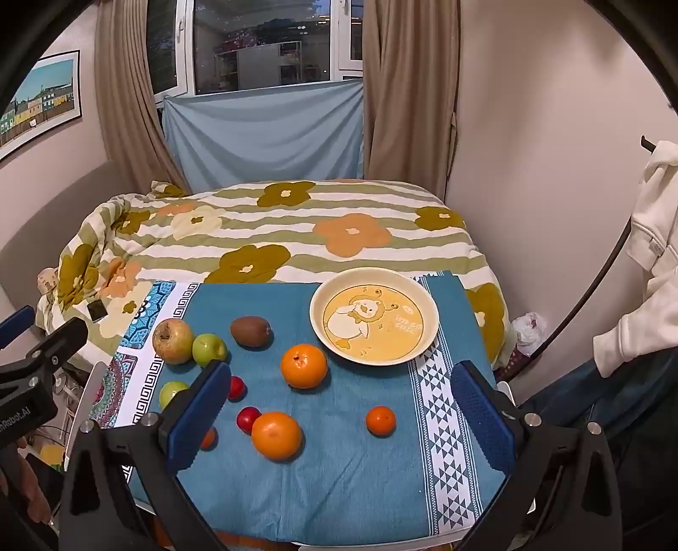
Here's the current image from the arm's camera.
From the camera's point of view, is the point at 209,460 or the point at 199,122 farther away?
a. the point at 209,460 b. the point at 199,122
b.
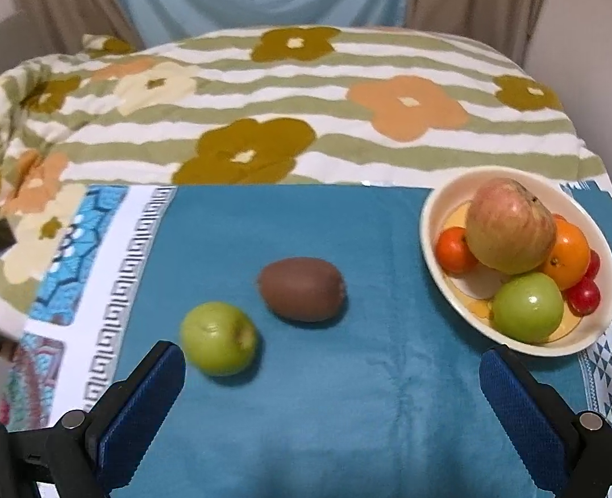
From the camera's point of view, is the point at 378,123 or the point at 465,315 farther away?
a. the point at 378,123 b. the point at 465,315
a.
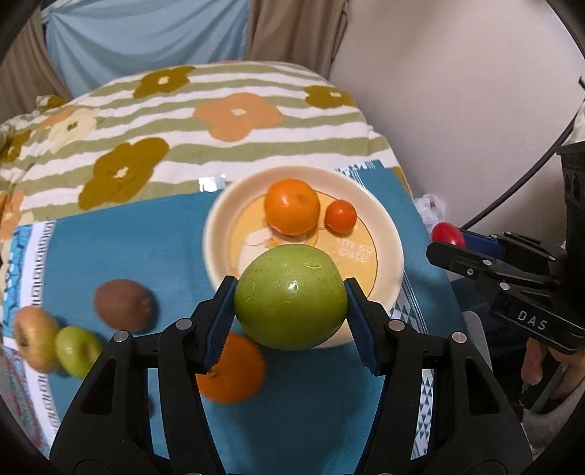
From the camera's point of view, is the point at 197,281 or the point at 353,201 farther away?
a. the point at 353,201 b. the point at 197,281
a.
